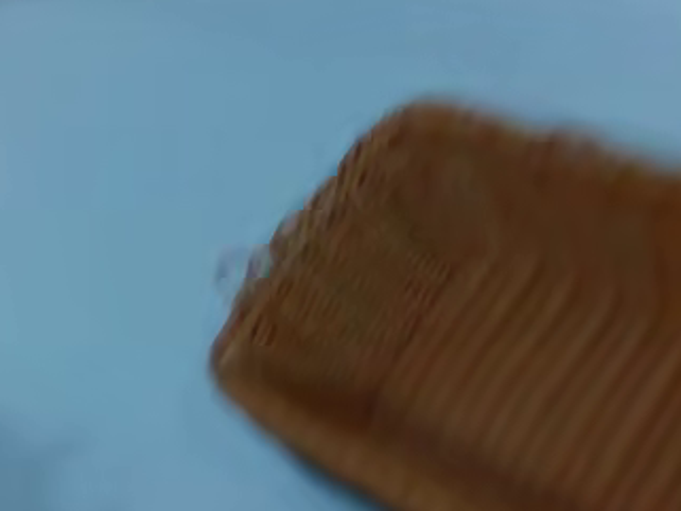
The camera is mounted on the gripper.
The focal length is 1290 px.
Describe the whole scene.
A brown object with ridged lines and rounded corners comes in from the right side of the view. Behind it is a smooth, pale blue surface with little detail. The picture is blurry, so it's hard to tell exactly what the object is.
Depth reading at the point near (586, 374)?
68.2 centimeters
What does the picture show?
It shows a blurred close view of a brown, ridged item in front of a light blue surface.
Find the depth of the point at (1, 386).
82.8 centimeters
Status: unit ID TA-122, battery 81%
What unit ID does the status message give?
TA-122
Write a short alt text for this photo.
A blurry brown ribbed object against a plain light blue background.
